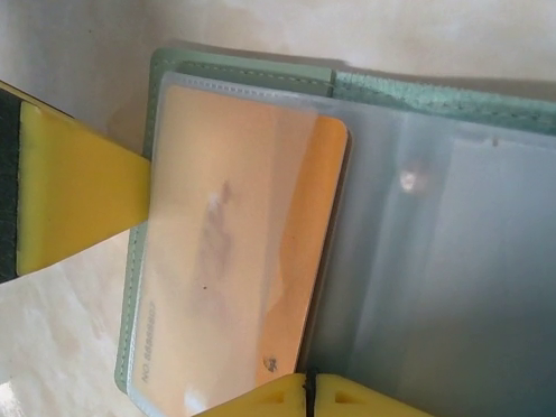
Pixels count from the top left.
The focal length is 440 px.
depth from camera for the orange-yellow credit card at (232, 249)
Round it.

About 10 cm.

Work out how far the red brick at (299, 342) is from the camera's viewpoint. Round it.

I can't spot any red brick.

